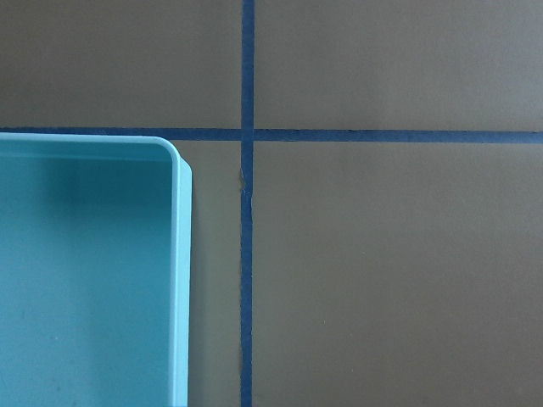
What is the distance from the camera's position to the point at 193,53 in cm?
32.6

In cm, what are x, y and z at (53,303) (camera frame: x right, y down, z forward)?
(-18.3, 8.4, 32.7)

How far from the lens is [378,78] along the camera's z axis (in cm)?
33.2

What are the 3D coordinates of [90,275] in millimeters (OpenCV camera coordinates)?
(-152, 61, 327)

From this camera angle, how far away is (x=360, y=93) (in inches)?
13.07

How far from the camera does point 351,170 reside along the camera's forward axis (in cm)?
33.5

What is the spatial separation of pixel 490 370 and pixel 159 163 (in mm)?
342

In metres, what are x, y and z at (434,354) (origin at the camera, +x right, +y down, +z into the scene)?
(0.143, 0.134, 0.347)

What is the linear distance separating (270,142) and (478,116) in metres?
0.180

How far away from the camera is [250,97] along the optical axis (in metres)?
0.329

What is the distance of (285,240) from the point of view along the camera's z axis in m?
0.337

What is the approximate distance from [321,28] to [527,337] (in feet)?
1.067

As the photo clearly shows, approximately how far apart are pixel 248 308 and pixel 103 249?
131 mm

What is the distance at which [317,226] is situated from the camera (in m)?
0.337

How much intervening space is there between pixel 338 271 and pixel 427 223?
0.088 metres

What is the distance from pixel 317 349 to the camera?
0.343 meters

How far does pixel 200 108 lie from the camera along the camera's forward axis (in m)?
0.328
